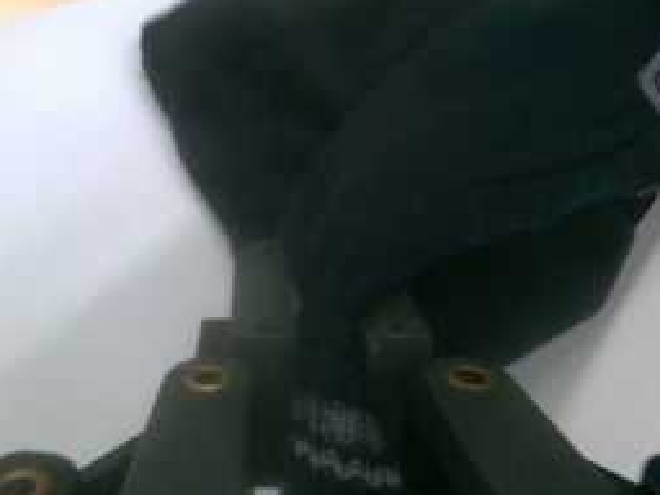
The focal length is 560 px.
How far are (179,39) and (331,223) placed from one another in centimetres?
18.2

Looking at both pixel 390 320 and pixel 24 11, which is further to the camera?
pixel 24 11

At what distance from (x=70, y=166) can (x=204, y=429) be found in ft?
0.660

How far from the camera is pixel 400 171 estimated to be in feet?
0.408

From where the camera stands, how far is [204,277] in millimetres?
206

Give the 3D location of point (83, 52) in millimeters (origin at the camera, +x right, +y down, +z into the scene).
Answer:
(-128, -102, 278)

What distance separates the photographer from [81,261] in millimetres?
200

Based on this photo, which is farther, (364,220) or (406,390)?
(364,220)

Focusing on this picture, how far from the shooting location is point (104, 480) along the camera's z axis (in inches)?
2.43

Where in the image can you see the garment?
(480,112)

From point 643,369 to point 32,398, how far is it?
0.697ft

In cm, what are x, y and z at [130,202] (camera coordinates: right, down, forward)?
(-8.2, -1.9, 22.2)

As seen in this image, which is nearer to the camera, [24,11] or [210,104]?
[210,104]

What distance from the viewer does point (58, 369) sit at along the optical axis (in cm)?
17.3

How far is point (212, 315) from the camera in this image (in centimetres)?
19.6

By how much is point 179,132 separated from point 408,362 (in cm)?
18.5

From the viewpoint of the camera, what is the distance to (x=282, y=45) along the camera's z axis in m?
0.255

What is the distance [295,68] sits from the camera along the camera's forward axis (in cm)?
24.8
